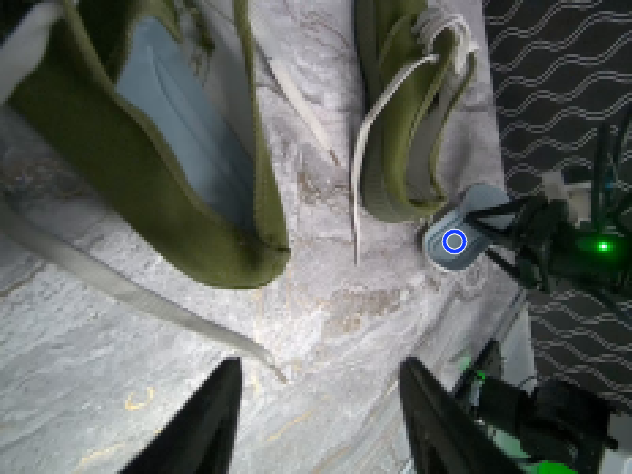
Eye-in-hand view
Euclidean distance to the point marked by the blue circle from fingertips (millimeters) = 305
